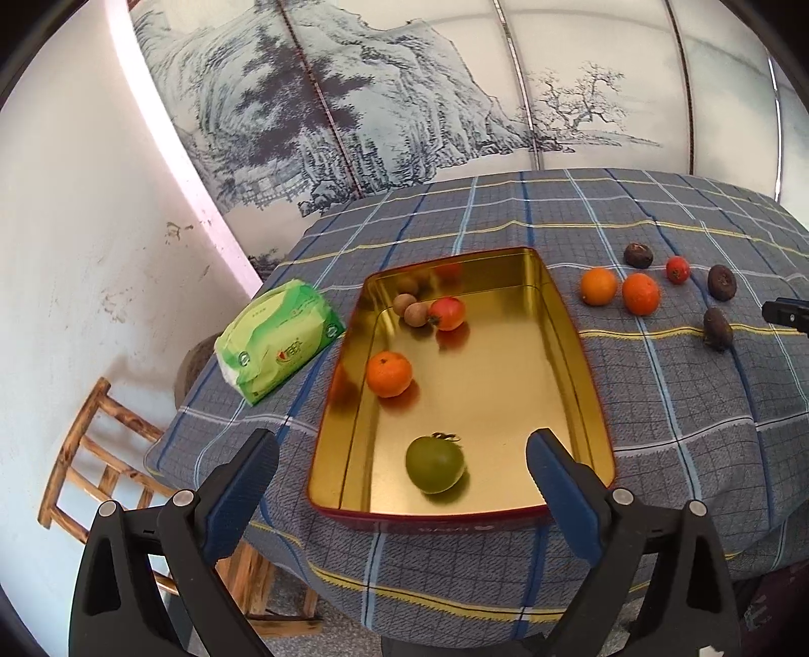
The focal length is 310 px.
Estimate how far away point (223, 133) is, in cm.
64.6
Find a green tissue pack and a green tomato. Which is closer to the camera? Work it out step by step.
Green tissue pack: pixel (276, 340), depth ≈ 29.2 cm
Green tomato: pixel (435, 464), depth ≈ 17.5 cm
Comparison: 17.5 < 29.2
Closer to the camera: green tomato
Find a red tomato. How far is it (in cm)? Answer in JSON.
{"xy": [448, 314], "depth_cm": 27.7}
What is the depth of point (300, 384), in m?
0.276
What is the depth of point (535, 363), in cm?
24.1
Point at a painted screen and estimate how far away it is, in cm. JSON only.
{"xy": [405, 101], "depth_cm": 59.5}
